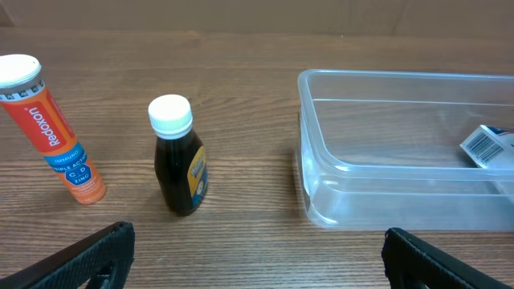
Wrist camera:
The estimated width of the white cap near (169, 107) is 28 mm.
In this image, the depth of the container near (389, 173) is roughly 172 mm.
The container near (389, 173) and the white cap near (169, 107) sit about 158 mm from each other.
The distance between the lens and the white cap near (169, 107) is 185 mm.
